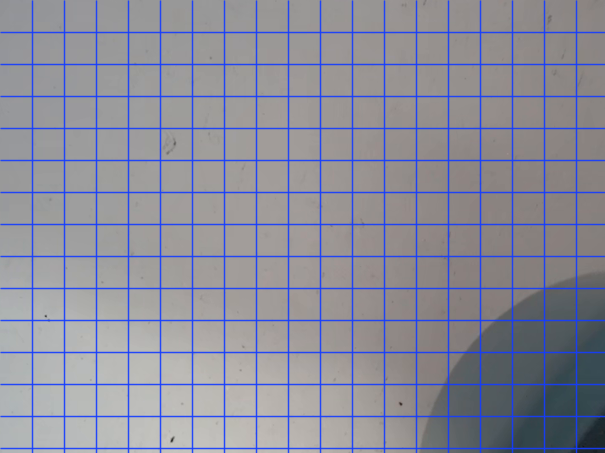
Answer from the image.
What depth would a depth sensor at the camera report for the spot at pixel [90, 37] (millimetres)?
Depth: 209 millimetres.
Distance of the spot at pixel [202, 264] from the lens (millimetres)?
It's roughly 200 millimetres from the lens.
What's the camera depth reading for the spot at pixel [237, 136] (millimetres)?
Depth: 204 millimetres.
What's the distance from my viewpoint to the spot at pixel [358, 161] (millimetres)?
The spot at pixel [358, 161] sits about 202 millimetres away.
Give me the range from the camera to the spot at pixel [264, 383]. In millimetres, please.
It's about 195 millimetres away.
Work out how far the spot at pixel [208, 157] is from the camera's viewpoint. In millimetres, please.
It's about 204 millimetres away.
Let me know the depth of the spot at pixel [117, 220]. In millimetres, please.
It's about 203 millimetres away.
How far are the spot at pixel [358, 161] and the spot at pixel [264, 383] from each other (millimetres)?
Roughly 79 millimetres.
